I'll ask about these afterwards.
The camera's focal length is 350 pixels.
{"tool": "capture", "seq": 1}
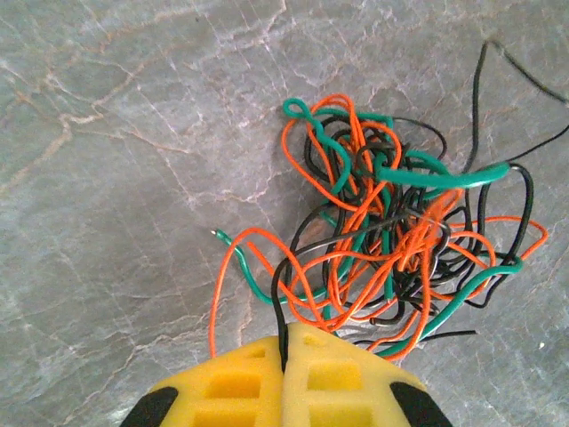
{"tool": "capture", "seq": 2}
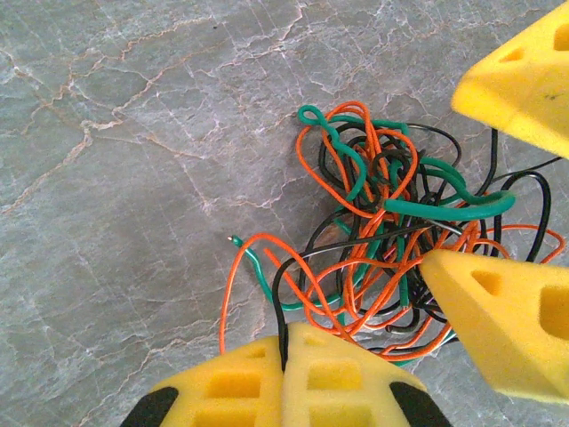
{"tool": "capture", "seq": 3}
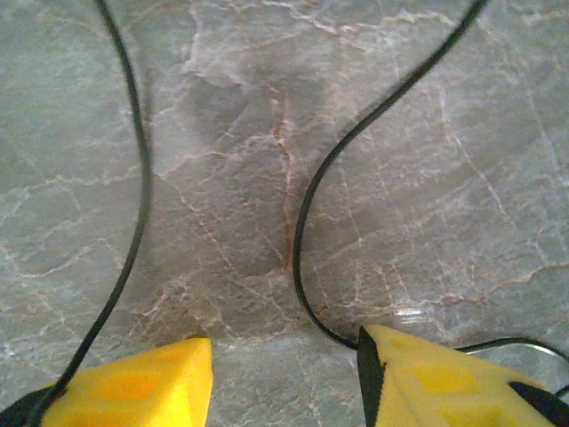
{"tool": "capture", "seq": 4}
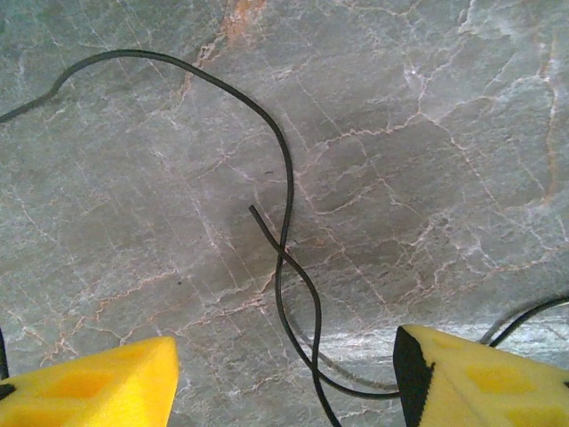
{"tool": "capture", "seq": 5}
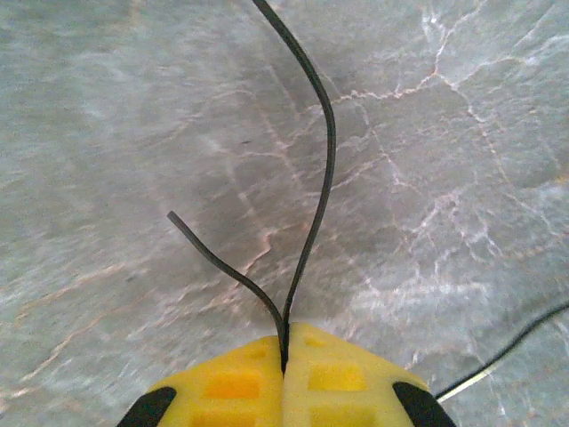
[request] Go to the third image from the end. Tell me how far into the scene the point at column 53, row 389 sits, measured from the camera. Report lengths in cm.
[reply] 6.4 cm.
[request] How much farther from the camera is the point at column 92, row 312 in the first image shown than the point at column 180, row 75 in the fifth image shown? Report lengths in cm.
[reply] 4.9 cm.
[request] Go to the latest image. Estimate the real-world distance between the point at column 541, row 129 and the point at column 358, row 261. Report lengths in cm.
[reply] 5.5 cm.
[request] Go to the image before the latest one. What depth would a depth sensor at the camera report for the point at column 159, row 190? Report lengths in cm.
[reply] 12.0 cm.
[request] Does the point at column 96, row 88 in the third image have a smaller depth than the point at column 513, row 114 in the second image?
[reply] Yes.
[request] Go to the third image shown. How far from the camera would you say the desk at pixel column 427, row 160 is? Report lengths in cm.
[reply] 8.4 cm.
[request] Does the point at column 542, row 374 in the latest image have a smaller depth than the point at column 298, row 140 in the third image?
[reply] No.
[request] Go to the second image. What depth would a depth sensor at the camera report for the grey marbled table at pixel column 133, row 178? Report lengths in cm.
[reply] 13.7 cm.
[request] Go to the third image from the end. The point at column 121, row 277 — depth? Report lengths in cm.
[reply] 8.7 cm.
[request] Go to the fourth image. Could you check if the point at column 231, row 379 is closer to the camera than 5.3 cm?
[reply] No.
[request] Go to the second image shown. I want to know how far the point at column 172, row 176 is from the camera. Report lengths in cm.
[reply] 14.1 cm.
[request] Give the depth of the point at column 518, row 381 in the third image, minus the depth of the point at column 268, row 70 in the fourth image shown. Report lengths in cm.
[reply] -4.1 cm.
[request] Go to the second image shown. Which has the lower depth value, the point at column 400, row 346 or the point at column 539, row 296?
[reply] The point at column 539, row 296.
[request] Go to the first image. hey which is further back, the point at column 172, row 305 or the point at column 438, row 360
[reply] The point at column 438, row 360.
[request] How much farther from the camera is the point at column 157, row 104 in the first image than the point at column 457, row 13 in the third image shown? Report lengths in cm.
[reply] 6.4 cm.
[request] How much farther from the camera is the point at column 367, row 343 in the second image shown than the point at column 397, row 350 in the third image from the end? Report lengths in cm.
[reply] 9.3 cm.
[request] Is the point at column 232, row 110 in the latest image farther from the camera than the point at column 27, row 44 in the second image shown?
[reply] No.
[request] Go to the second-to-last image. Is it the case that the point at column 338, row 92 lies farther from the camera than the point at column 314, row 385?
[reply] No.
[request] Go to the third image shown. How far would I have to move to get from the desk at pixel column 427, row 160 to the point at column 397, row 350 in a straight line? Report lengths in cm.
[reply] 4.5 cm.
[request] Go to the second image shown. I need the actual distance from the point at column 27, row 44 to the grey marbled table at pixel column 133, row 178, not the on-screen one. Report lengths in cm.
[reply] 6.0 cm.
